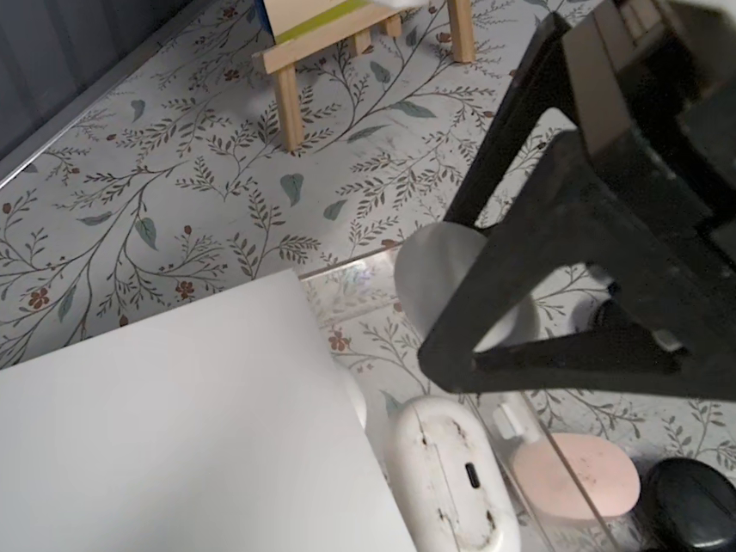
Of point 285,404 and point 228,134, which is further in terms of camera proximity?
point 228,134

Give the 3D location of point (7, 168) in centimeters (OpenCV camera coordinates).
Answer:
(-31.3, -8.8, 45.0)

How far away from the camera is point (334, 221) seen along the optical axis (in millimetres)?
433

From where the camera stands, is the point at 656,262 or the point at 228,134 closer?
the point at 656,262

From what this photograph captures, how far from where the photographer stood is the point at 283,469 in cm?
19.1

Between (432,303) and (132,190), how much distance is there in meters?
0.339

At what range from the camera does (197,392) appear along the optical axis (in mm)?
202

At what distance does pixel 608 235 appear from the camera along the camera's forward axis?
0.120 meters

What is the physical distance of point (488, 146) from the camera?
0.184m

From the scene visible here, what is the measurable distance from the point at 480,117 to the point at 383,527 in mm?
380

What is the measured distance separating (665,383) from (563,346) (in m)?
0.022

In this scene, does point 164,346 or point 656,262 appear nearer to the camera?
point 656,262

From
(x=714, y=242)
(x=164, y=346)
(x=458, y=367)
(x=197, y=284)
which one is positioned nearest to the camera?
(x=714, y=242)

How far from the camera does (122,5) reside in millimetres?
520

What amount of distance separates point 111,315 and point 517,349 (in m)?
0.302

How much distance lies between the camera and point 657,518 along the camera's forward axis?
0.326 meters

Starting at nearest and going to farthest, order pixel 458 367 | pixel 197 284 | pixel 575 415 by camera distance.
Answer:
pixel 458 367
pixel 575 415
pixel 197 284

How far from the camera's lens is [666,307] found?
0.416 ft

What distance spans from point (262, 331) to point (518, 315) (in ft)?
0.311

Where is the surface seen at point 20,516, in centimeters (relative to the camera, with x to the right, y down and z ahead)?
(-11.4, 7.4, 17.3)

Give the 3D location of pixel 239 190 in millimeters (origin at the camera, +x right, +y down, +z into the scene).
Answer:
(-103, -63, 443)

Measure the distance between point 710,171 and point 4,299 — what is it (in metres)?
0.410

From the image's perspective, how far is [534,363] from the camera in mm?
157
